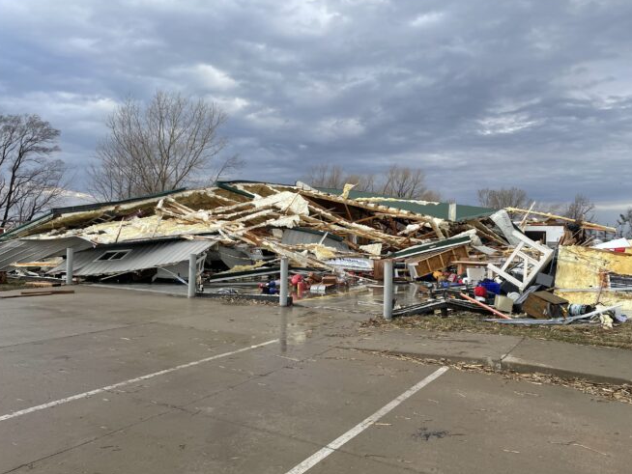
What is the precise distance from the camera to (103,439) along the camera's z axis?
4096 mm

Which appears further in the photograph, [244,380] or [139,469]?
[244,380]

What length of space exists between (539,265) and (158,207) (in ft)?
49.1

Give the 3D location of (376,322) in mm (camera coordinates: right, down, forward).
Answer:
(1202, 1711, 9466)

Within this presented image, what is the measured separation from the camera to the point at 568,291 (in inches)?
424

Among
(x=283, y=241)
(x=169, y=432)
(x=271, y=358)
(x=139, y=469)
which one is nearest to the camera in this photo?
(x=139, y=469)

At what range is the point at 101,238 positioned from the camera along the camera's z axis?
17.9m

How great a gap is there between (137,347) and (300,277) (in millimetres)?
7869

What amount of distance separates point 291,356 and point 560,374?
11.8ft

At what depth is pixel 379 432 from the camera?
14.0 ft

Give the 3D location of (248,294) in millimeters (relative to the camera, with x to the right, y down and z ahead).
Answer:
(-1854, 1605, 13229)

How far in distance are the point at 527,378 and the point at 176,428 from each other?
13.8ft

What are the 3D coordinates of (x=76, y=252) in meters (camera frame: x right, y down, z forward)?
(-9.47, 0.62, 19.09)

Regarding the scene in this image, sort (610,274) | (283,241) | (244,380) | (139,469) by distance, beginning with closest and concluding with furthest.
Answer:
(139,469), (244,380), (610,274), (283,241)

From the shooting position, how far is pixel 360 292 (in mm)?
15057

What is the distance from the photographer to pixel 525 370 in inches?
243

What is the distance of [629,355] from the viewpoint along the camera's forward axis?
666 centimetres

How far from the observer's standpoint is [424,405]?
16.3 feet

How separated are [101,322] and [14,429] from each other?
5.44 m

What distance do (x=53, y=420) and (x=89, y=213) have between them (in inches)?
699

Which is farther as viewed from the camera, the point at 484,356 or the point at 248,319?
the point at 248,319

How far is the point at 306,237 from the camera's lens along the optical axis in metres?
20.1

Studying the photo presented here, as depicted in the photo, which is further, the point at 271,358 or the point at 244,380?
the point at 271,358
